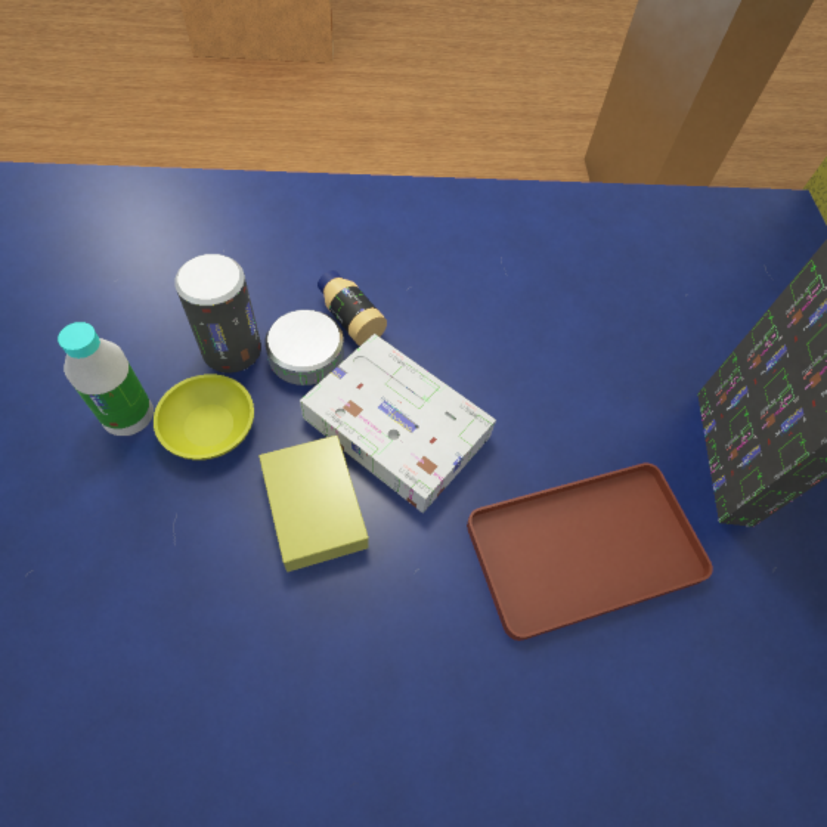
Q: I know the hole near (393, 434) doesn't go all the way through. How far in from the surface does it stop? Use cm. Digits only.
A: 0.9
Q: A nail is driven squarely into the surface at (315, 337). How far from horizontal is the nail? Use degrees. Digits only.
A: 90
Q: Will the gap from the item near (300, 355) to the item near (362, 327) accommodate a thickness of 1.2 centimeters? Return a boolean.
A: false
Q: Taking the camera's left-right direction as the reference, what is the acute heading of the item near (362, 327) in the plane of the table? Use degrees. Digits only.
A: 54
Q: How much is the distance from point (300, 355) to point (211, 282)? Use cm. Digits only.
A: 11.9
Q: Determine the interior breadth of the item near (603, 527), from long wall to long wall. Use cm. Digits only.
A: 12.2
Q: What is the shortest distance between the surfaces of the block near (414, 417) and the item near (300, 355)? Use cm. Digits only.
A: 1.2
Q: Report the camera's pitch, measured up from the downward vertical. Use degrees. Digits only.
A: 31
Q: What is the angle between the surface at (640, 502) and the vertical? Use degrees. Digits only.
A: 90
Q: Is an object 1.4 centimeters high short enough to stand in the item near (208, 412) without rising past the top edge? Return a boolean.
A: true
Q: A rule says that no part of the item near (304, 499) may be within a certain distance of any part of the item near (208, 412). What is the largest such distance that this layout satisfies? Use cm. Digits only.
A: 2.7
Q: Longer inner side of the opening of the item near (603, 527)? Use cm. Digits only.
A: 20.7
